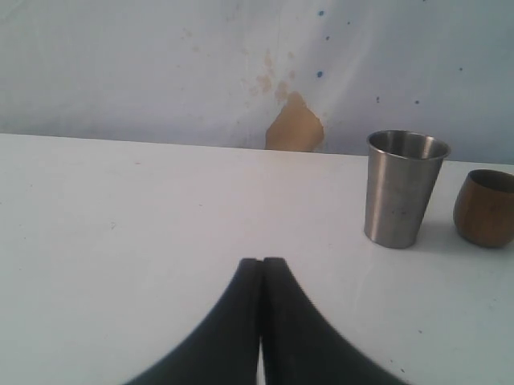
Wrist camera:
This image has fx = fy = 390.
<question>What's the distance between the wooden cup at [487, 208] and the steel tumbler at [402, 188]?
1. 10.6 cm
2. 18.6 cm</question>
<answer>1.</answer>
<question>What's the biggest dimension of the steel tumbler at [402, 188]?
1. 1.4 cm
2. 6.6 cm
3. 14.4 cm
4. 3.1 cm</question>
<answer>3.</answer>
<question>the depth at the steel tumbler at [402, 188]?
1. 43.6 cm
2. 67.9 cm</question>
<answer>1.</answer>
